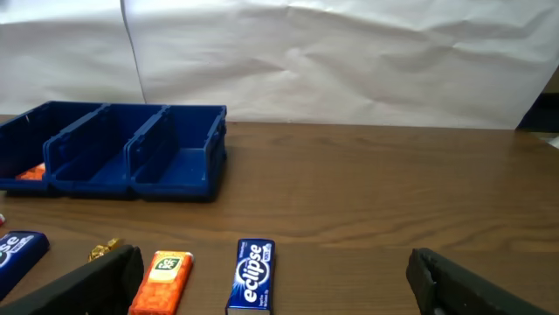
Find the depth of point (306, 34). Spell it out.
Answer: Fifty-one centimetres.
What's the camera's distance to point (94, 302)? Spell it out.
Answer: Seven centimetres.
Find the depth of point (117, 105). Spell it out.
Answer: Forty-six centimetres.
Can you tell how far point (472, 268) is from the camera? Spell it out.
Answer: Thirty centimetres.
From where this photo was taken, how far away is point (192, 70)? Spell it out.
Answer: Fifty-five centimetres.
